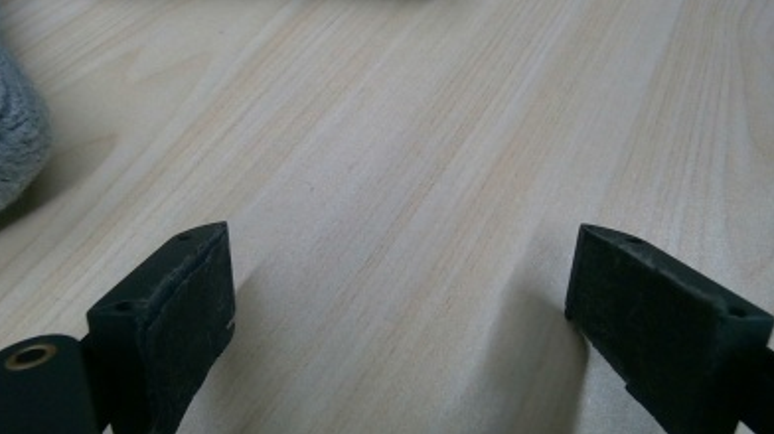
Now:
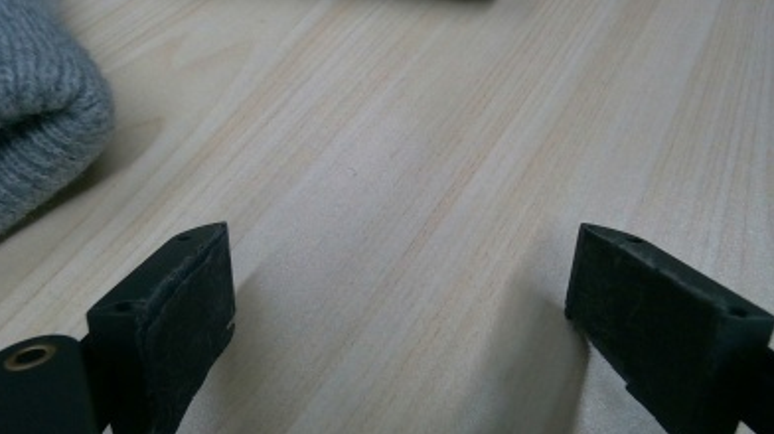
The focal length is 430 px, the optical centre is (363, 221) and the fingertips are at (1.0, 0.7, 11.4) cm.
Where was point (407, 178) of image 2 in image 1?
[365, 192]
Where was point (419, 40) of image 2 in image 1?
[380, 49]
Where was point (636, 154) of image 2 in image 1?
[596, 162]
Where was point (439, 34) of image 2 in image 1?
[400, 42]
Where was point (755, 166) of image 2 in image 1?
[713, 171]
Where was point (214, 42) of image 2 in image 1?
[171, 54]
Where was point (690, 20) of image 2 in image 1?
[651, 25]
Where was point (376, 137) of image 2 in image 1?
[334, 149]
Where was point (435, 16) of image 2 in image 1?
[397, 24]
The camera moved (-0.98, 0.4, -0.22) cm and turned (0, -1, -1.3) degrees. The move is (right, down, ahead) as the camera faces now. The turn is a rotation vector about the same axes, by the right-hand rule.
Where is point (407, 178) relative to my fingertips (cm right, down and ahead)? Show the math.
Same point in image 1: (365, 192)
Lens distortion: small
Corrected for the turn = (365, 192) rotated by (0, 1, 1.3) degrees = (373, 192)
Shift in x = 373 - 407 = -34 px
Pixels from centre = 373 - 363 = 10 px
Depth = (focal length * move right - pixels from centre * move ahead) / shift = (430 * (-0.98) - 10 * (-0.22)) / (-34) = (-421.4 - (-2.2)) / (-34) = -419.2 / (-34) = 12.3 cm
Right of the camera = (x - centre x) * depth / focal length = (407 - 363) * 12.3 / 430 = 1.3 cm
Down from the camera = (y - centre y) * depth / focal length = (178 - 221) * 12.3 / 430 = -1.2 cm
From the fingertips = (right, down, depth) - fingertips = (1.3, -1.2, 12.3) - (1.0, 0.7, 11.4) = (0.3, -1.9, 0.9) cm
Would closing now pinch that exact spot? maybe
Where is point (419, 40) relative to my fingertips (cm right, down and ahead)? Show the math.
Same point in image 1: (380, 49)
Lens distortion: small
Corrected for the turn = (380, 49) rotated by (0, 1, 1.3) degrees = (391, 49)
Shift in x = 391 - 419 = -28 px
Pixels from centre = 391 - 363 = 28 px
Depth = (focal length * move right - pixels from centre * move ahead) / shift = (430 * (-0.98) - 28 * (-0.22)) / (-28) = (-421.4 - (-6.16)) / (-28) = -415.24 / (-28) = 14.8 cm
Right of the camera = (x - centre x) * depth / focal length = (419 - 363) * 14.8 / 430 = 1.9 cm
Down from the camera = (y - centre y) * depth / focal length = (40 - 221) * 14.8 / 430 = -6.2 cm
From the fingertips = (right, down, depth) - fingertips = (1.9, -6.2, 14.8) - (1.0, 0.7, 11.4) = (0.9, -6.9, 3.4) cm
Would closing now pinch that exact spot? no
